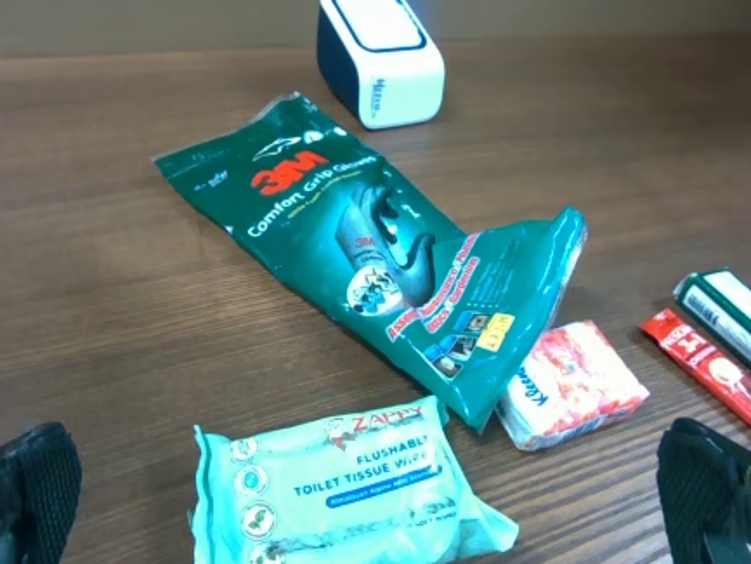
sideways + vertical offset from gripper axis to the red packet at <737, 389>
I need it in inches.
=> Right 8.3 inches; down 5.4 inches
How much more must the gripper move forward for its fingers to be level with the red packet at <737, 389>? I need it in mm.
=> 182 millimeters
